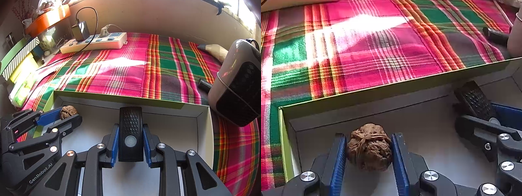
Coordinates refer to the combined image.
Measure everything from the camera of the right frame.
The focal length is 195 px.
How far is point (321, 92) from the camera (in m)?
0.16
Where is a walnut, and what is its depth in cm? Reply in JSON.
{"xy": [369, 147], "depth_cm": 10.0}
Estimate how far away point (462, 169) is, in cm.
12.5
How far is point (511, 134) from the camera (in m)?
0.09
